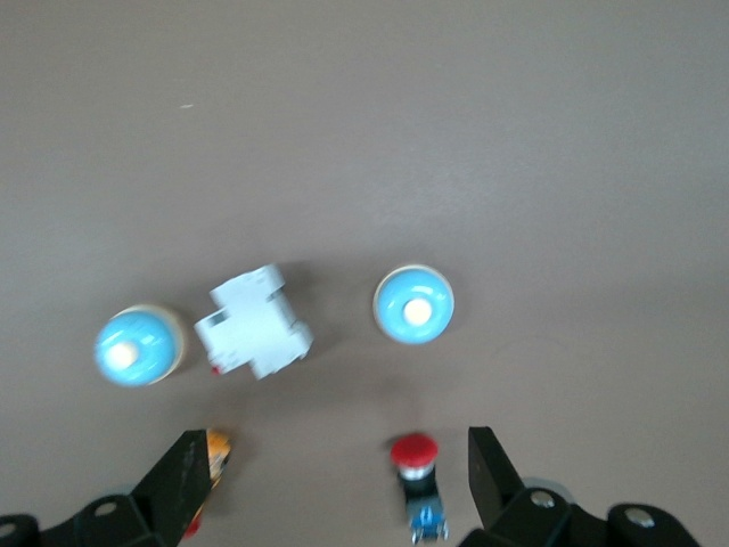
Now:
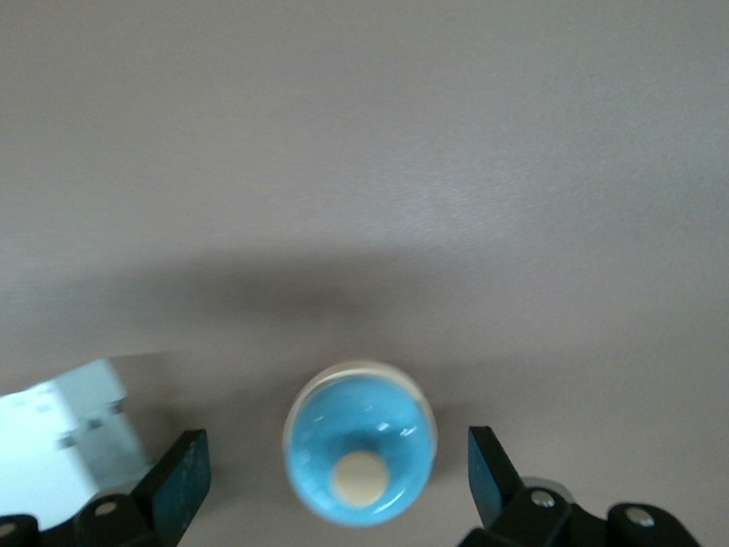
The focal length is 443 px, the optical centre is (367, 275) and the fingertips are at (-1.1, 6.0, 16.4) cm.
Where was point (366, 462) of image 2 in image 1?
[419, 302]
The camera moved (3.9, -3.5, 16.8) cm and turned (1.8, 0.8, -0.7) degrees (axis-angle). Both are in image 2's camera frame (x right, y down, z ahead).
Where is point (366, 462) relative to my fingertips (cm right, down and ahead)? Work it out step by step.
Same point in image 1: (419, 302)
Lens distortion: small
Without the rotation = (419, 302) rotated by (-1.8, -0.8, 0.7) degrees = (412, 317)
Disparity in y = 317 - 462 = -145 px
Pixels from centre = 317 - 275 = 42 px
Depth = (focal length * move down - pixels from centre * move ahead) / disparity = (443 * (-3.5) - 42 * 16.8) / (-145) = (-1550.5 - 705.6) / (-145) = -2256.1 / (-145) = 15.6 cm
Right of the camera = (x - centre x) * depth / focal length = (366 - 367) * 15.6 / 443 = 0.0 cm
Down from the camera = (y - centre y) * depth / focal length = (462 - 275) * 15.6 / 443 = 6.6 cm
From the fingertips = (right, down, depth) - fingertips = (0.0, 6.6, 15.6) - (-1.1, 6.0, 16.4) = (1.1, 0.6, -0.8) cm
Is that point where the fingertips would close? yes
